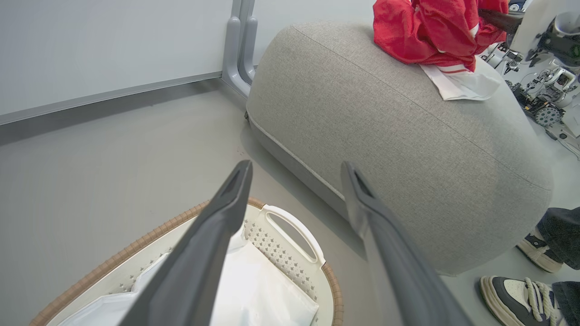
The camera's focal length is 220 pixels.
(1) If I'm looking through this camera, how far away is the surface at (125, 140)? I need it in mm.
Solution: About 491 millimetres.
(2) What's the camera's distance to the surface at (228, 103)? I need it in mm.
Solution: About 699 millimetres.
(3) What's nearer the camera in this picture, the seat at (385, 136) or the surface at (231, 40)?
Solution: The seat at (385, 136).
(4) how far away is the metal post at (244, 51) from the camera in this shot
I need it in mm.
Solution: About 683 millimetres.
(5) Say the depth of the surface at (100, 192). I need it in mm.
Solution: About 399 millimetres.
